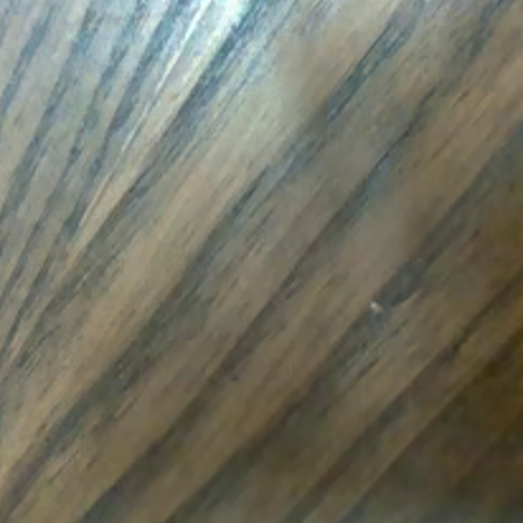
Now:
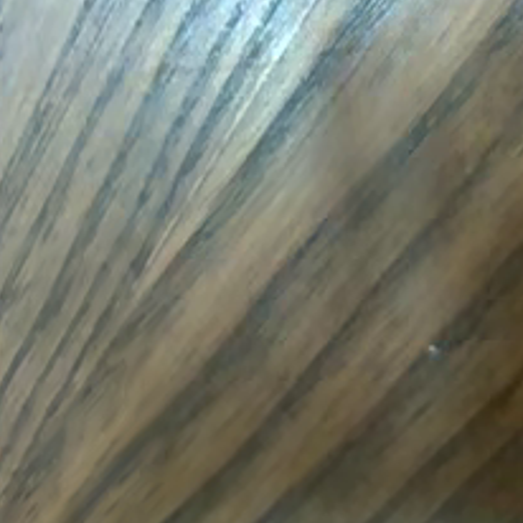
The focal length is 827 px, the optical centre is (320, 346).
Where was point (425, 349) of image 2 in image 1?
[367, 306]
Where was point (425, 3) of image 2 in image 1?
out of view
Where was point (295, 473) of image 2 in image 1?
[240, 437]
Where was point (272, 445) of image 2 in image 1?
[216, 409]
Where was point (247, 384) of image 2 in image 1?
[187, 346]
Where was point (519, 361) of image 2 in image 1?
[463, 317]
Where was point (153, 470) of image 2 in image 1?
[95, 438]
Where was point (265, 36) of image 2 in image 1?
out of view
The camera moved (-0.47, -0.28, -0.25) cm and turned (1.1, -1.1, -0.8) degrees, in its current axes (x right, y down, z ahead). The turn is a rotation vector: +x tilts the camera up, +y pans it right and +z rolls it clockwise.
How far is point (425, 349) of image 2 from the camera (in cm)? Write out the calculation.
In image 1: (367, 306)
Lens distortion: small
With the camera's turn undone = (367, 306) rotated by (-1.1, 1.1, 0.8) degrees = (383, 323)
Parallax in x = 383 - 425 = -42 px
Pixels from centre = 383 - 320 = 63 px
Depth = (focal length * move right - pixels from centre * move ahead) / parallax = (827 * (-0.47) - 63 * (-0.25)) / (-42) = (-388.69 - (-15.75)) / (-42) = -372.94 / (-42) = 8.9 cm
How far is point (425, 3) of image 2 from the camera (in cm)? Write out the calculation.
In image 1: out of view, so can't triangulate
Estimated depth ≈ 8.1 cm
